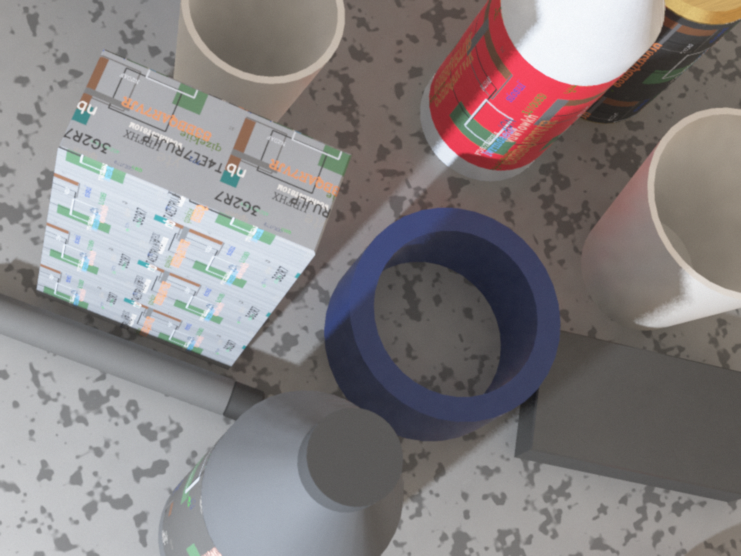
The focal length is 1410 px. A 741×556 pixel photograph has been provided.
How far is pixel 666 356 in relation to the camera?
673 millimetres

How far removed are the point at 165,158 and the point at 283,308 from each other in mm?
192

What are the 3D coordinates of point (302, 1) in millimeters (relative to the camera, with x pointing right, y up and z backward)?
(-29, 119, -605)

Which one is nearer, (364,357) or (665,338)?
(364,357)

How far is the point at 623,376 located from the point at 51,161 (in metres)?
0.28

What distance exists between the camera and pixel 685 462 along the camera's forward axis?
2.166ft

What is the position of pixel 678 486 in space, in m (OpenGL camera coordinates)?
(0.145, -0.099, -0.668)

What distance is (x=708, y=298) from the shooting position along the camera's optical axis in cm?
60.9

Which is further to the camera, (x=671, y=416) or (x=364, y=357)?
(x=671, y=416)

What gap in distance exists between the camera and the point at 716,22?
0.62m

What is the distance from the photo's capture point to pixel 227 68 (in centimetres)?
55.9

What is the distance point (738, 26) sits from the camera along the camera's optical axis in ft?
2.51

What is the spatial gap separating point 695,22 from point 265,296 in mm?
233

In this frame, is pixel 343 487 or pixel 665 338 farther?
pixel 665 338

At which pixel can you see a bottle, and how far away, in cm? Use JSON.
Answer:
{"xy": [291, 484], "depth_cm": 44.3}

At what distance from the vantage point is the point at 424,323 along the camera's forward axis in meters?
0.67

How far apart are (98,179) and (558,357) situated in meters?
0.27

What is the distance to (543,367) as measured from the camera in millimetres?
626
